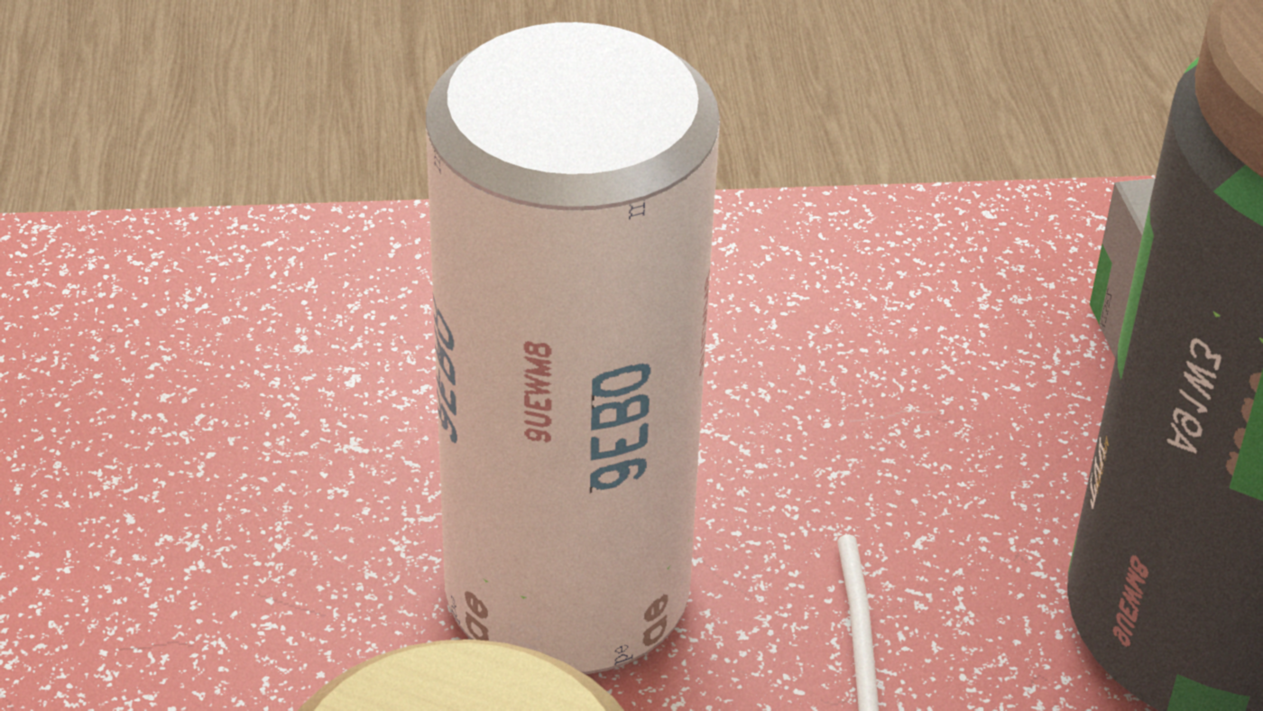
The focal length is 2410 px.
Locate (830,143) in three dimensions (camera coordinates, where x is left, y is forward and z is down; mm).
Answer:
(-180, 2175, -191)

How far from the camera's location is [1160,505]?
465mm

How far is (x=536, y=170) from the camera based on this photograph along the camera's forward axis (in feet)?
1.366

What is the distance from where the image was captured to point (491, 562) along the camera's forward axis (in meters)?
0.485

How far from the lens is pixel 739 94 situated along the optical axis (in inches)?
87.63

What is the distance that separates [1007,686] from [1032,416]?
83 mm

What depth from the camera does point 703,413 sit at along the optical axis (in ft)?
1.854

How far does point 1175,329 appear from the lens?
442mm

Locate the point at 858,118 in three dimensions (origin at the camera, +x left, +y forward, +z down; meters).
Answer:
(-0.208, 2.203, -0.217)

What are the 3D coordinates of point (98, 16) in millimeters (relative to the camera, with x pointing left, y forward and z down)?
(507, 2290, -322)

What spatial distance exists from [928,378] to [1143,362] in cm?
12.3

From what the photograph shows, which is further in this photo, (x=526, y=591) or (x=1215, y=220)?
(x=526, y=591)

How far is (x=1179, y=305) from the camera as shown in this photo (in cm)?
43.8

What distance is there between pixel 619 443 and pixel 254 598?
0.107 meters

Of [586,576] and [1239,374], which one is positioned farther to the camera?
[586,576]

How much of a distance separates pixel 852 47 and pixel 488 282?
6.192ft

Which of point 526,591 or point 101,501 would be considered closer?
point 526,591

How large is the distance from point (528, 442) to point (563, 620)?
5.0cm

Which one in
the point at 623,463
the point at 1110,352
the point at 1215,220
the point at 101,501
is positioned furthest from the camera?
the point at 1110,352

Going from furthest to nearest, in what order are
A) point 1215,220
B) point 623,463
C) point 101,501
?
point 101,501, point 623,463, point 1215,220

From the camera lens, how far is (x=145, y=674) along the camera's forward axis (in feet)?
1.653

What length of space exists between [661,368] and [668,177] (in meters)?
0.045

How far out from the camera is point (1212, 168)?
0.420 metres
